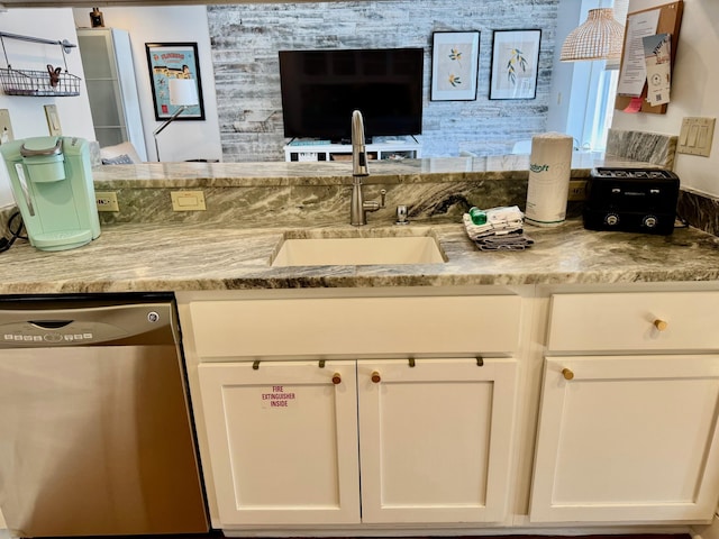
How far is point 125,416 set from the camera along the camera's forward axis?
4.29 ft

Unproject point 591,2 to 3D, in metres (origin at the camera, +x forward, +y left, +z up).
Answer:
(4.50, -2.09, 2.40)

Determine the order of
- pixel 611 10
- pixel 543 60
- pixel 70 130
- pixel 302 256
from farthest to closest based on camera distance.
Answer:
pixel 543 60, pixel 611 10, pixel 70 130, pixel 302 256

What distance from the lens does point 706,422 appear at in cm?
132

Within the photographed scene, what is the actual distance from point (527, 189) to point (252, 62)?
4.43 meters

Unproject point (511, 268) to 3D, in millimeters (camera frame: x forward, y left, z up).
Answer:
(1214, -369, 1)

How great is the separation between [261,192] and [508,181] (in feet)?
2.73

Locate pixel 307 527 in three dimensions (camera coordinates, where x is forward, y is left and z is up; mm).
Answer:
(1489, 155, -767)

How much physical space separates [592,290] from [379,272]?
0.52 meters

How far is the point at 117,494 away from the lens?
1.41m

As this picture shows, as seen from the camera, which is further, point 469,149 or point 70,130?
point 469,149

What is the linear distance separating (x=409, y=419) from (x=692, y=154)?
1.16m

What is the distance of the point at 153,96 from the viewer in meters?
5.40

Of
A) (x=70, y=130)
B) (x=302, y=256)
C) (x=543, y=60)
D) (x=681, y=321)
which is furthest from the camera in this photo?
(x=543, y=60)

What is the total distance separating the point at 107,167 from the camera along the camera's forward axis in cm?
194

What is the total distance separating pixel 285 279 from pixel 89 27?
515 centimetres

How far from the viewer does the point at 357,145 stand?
1536mm

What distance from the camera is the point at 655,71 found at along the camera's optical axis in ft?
5.27

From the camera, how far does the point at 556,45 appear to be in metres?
4.99

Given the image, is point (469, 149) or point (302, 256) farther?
point (469, 149)

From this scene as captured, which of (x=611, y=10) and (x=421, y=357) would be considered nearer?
(x=421, y=357)

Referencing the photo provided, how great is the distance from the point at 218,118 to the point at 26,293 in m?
4.63

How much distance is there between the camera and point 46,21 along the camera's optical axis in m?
1.91
